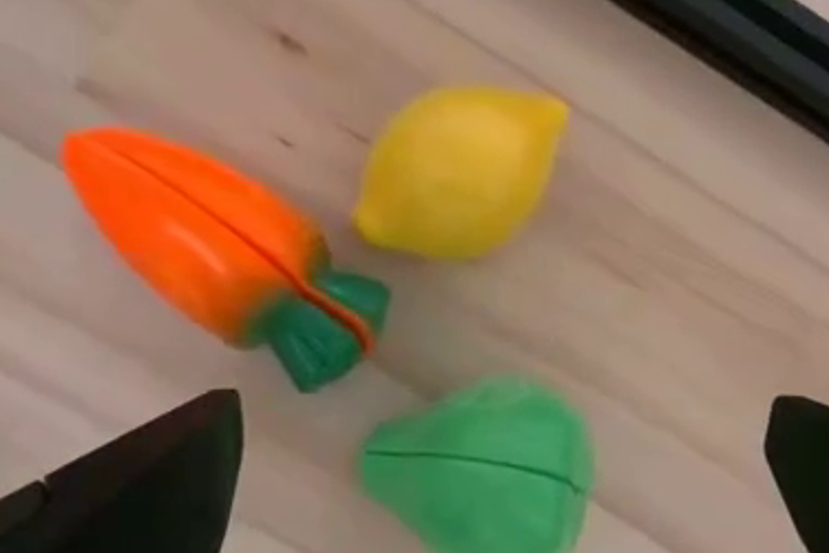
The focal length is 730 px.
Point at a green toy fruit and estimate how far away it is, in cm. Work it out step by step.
Position in the image: (476, 465)
Edge pixels: (425, 411), (574, 543)
Size in the image = sqrt((574 - 425)^2 + (543 - 411)^2) = 199 px
Physical size ≈ 4.7 cm
Distance = focal length * physical size / size in the image = 730 * 4.7 / 199 = 17.2 cm
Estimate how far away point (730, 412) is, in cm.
21.7
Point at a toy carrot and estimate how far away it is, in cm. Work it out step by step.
Position in the image: (226, 251)
Edge pixels: (69, 136), (364, 353)
Size in the image = sqrt((364 - 69)^2 + (353 - 136)^2) = 366 px
Physical size ≈ 9.3 cm
Distance = focal length * physical size / size in the image = 730 * 9.3 / 366 = 18.5 cm
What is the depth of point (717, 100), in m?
0.221
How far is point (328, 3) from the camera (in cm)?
21.3
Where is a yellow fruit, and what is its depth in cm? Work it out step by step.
Position in the image: (463, 151)
Edge pixels: (435, 258), (482, 88)
Size in the image = sqrt((482 - 435)^2 + (258 - 88)^2) = 176 px
Physical size ≈ 4.5 cm
Distance = focal length * physical size / size in the image = 730 * 4.5 / 176 = 18.7 cm
